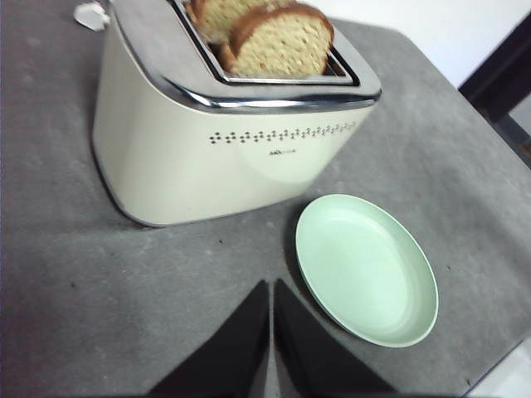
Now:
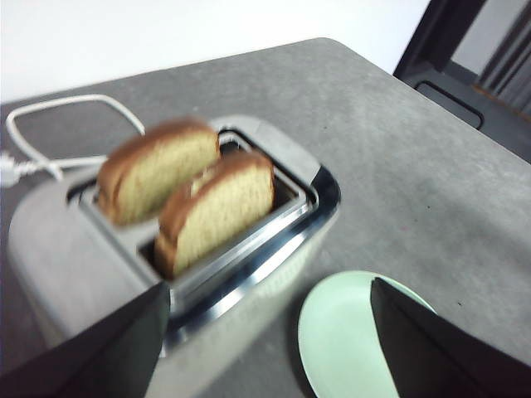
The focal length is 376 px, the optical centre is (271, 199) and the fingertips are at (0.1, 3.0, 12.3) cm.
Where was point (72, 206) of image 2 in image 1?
[166, 1]
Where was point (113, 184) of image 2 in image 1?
out of view
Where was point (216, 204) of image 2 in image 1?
[281, 34]
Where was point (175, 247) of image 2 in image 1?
[236, 55]
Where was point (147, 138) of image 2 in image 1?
out of view
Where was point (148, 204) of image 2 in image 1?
[222, 28]
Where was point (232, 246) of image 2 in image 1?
[281, 79]
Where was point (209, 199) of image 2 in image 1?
[277, 27]
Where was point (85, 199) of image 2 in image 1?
[176, 1]
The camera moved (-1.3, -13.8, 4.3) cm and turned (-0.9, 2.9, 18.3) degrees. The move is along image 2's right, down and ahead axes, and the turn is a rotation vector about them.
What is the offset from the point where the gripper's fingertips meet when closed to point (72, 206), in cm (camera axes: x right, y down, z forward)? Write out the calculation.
Match in image 1: (166, 1)
Lens distortion: small
Corrected for the turn = (166, 1) rotated by (0.9, -2.9, -18.3) degrees = (85, 37)
Disparity in y = 37 - 206 = -169 px
Pixels from centre = 37 - 199 = -162 px
Depth = (focal length · move down - pixels from centre · move ahead) / disparity = (376 · (-13.8) - (-162) · 4.3) / (-169) = (-5188.8 - (-696.6)) / (-169) = -4492.2 / (-169) = 26.6 cm
Right of the camera = (x - centre x) · depth / focal length = (72 - 271) · 26.6 / 376 = -14.1 cm
Down from the camera = (y - centre y) · depth / focal length = (206 - 199) · 26.6 / 376 = 0.5 cm
Offset = (right, down, depth) - fingertips = (-14.1, 0.5, 26.6) - (0.1, 3.0, 12.3) = (-14.2, -2.5, 14.3) cm
Is that point where the fingertips would close? no
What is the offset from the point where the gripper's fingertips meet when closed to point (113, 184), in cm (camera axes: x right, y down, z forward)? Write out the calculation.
Match in image 1: out of view, so can't triangulate
Depth by eye ≈ 25.7 cm
Right of the camera = (x - centre x) · depth / focal length = (113 - 271) · 25.7 / 376 = -10.8 cm
Down from the camera = (y - centre y) · depth / focal length = (184 - 199) · 25.7 / 376 = -1.0 cm
Offset = (right, down, depth) - fingertips = (-10.8, -1.0, 25.7) - (0.1, 3.0, 12.3) = (-10.9, -4.0, 13.4) cm
Is that point where the fingertips would close? no
